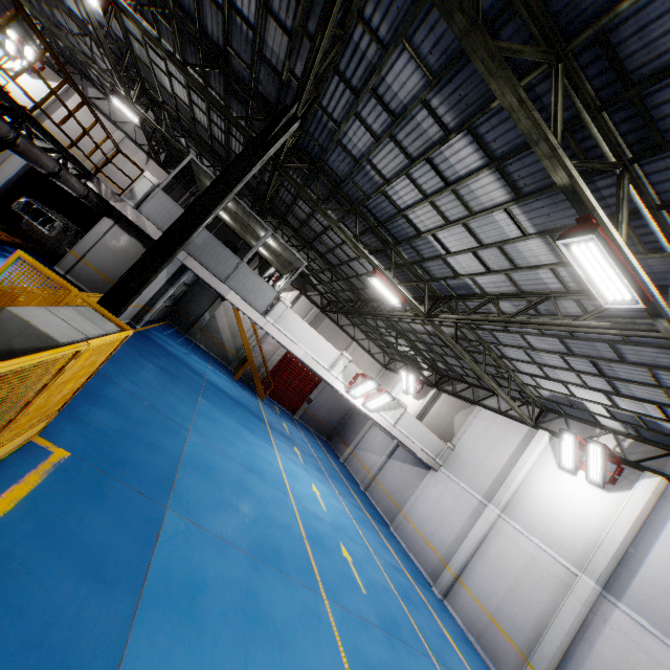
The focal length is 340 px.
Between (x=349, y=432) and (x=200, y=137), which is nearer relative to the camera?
(x=200, y=137)

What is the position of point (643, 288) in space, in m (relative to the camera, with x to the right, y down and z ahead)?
(4.96, -0.75, 5.39)

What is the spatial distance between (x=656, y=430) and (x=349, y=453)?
17.8 metres

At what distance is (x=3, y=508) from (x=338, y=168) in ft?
35.3

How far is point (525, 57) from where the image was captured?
4.46 meters

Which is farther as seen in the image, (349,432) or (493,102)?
(349,432)

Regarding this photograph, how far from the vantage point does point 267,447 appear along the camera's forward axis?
14406 mm

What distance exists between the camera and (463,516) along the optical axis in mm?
14812

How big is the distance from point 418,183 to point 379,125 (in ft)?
5.63

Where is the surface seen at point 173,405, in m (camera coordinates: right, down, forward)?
(-5.27, 2.30, 10.91)

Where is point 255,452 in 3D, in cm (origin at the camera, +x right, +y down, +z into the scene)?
(-300, 447, 1270)

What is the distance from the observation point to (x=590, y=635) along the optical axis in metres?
9.55

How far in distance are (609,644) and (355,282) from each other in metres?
16.4

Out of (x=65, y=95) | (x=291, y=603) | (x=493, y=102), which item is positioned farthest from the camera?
(x=65, y=95)

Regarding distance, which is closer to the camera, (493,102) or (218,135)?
(493,102)

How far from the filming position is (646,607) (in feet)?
29.9

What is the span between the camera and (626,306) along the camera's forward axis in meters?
5.41

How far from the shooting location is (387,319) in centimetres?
2078

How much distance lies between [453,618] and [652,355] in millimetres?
11276

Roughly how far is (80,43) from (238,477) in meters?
22.9

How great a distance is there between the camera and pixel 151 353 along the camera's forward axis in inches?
563

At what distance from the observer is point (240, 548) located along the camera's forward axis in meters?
6.80

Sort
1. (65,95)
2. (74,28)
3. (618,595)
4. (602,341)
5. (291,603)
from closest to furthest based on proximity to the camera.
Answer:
(291,603), (602,341), (618,595), (74,28), (65,95)
